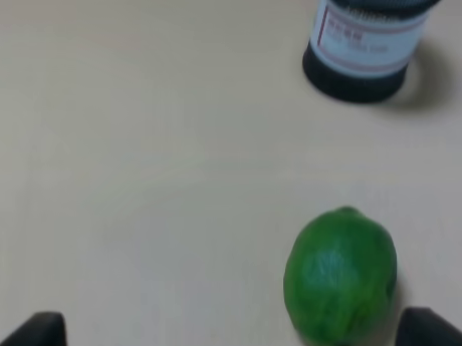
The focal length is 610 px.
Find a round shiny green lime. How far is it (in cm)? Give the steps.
Pixel: (340, 279)
Edges: (324, 345), (356, 210)
Size in the image = √((356 − 324)² + (345 − 210)²) = 139 px
True size ≈ 7.8 cm
Distance from the camera = focal length × true size ÷ size in the image = 610 × 7.8 ÷ 139 = 34.2 cm
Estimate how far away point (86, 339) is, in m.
0.355
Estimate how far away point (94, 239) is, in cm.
39.3
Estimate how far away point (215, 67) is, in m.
0.485
